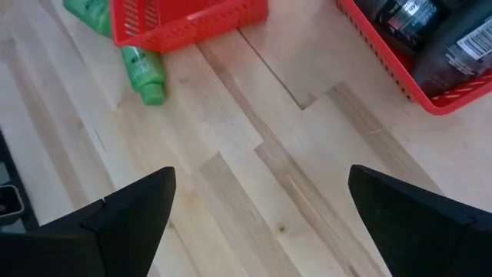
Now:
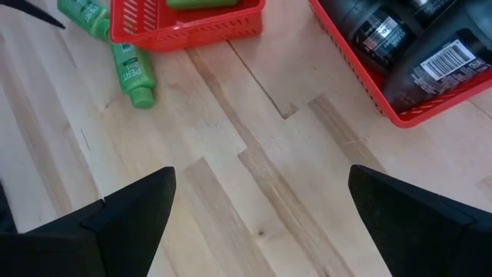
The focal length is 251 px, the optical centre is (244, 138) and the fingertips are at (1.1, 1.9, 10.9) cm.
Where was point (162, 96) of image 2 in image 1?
[173, 91]
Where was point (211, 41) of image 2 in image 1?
[218, 31]
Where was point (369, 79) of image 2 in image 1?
[396, 61]
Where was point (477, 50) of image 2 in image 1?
out of view
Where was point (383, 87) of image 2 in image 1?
[412, 70]
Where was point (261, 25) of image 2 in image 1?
[268, 6]
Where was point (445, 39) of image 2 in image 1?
[487, 12]
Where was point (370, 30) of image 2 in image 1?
[396, 7]
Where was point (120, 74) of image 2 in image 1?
[129, 71]
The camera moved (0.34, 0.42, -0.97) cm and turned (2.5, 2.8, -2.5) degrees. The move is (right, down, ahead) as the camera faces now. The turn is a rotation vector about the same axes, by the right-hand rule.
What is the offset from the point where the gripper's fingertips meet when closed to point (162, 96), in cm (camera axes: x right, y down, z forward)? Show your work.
Match in image 1: (173, 91)
Lens distortion: small
Without the rotation = (173, 91) rotated by (-2.5, -2.8, 2.5) degrees = (162, 98)
Disparity in y = 98 - 96 = 2 px, too small to triangulate
Depth by eye ≈ 27.9 cm
Right of the camera = (x - centre x) * depth / focal length = (162 - 244) * 27.9 / 251 = -9.1 cm
Down from the camera = (y - centre y) * depth / focal length = (96 - 138) * 27.9 / 251 = -4.7 cm
From the fingertips = (right, down, depth) - fingertips = (-9.1, -4.7, 27.9) - (1.1, 1.9, 10.9) = (-10.2, -6.6, 17.0) cm
Is that point where the fingertips would close? no
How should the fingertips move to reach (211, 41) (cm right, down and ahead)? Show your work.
Match in image 1: (218, 31)
Lens distortion: small
Without the rotation = (218, 31) rotated by (-2.5, -2.8, 2.5) degrees = (211, 42)
Disparity in y = 42 - 41 = 1 px, too small to triangulate
Depth by eye ≈ 25.9 cm
Right of the camera = (x - centre x) * depth / focal length = (211 - 244) * 25.9 / 251 = -3.4 cm
Down from the camera = (y - centre y) * depth / focal length = (41 - 138) * 25.9 / 251 = -10.0 cm
From the fingertips = (right, down, depth) - fingertips = (-3.4, -10.0, 25.9) - (1.1, 1.9, 10.9) = (-4.5, -11.9, 15.0) cm
Is that point where the fingertips would close? no
